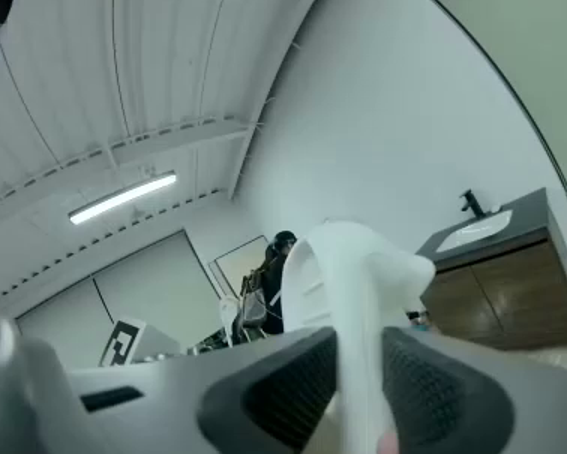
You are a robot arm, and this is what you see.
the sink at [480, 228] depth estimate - 2.8ft
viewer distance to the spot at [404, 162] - 4.3ft
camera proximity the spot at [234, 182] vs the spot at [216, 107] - the spot at [216, 107]
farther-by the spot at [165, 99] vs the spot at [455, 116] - 3.1ft
